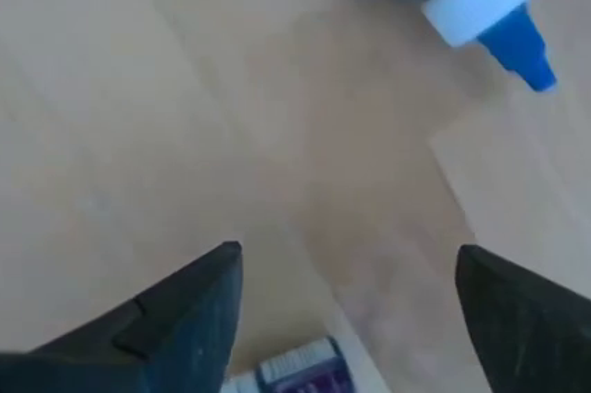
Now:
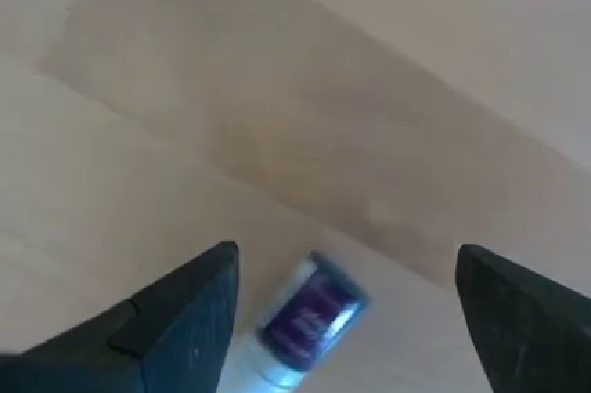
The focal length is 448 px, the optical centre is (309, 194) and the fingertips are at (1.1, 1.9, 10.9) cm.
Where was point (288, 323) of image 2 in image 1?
[292, 387]
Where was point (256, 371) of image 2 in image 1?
out of view
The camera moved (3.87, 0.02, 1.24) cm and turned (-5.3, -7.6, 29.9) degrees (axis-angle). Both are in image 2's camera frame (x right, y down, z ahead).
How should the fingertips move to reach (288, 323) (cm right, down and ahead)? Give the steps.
In image 1: (292, 387)
Lens distortion: small
Without the rotation = (292, 387) rotated by (5.3, 7.6, -29.9) degrees = (435, 312)
Parallax in x = 435 - 288 = 147 px
Pixels from centre = 435 - 309 = 126 px
Depth = (focal length * move right - pixels from centre * move ahead) / parallax = (448 * 3.87 - 126 * 1.24) / 147 = (1733.76 - 156.24) / 147 = 1577.52 / 147 = 10.7 cm
Right of the camera = (x - centre x) * depth / focal length = (288 - 309) * 10.7 / 448 = -0.5 cm
Down from the camera = (y - centre y) * depth / focal length = (323 - 194) * 10.7 / 448 = 3.1 cm
From the fingertips = (right, down, depth) - fingertips = (-0.5, 3.1, 10.7) - (1.1, 1.9, 10.9) = (-1.6, 1.2, -0.2) cm
Between the fingers? maybe
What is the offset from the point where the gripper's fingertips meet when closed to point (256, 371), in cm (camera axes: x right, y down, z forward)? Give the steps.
In image 1: out of view, so can't triangulate
Depth by eye: about 10.5 cm
Right of the camera = (x - centre x) * depth / focal length = (256 - 309) * 10.5 / 448 = -1.2 cm
Down from the camera = (y - centre y) * depth / focal length = (371 - 194) * 10.5 / 448 = 4.1 cm
From the fingertips = (right, down, depth) - fingertips = (-1.2, 4.1, 10.5) - (1.1, 1.9, 10.9) = (-2.3, 2.2, -0.4) cm
Between the fingers? no
